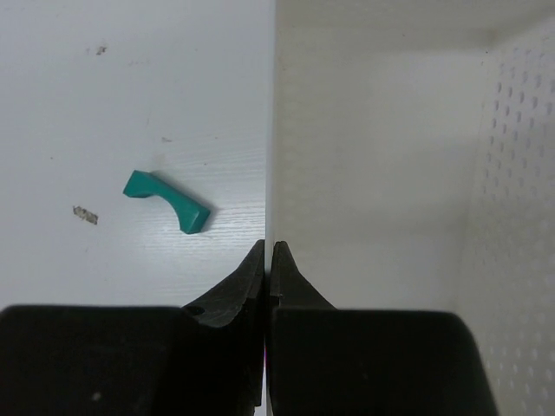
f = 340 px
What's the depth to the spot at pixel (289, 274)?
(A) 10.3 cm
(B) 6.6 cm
A
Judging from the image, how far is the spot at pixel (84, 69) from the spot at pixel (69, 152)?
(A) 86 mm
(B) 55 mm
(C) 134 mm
A
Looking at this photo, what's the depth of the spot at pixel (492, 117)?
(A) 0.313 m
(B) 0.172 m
B
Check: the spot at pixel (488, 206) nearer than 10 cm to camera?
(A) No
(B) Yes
A
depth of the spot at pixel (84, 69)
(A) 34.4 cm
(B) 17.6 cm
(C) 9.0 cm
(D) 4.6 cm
A
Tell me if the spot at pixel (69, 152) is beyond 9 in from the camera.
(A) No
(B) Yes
B
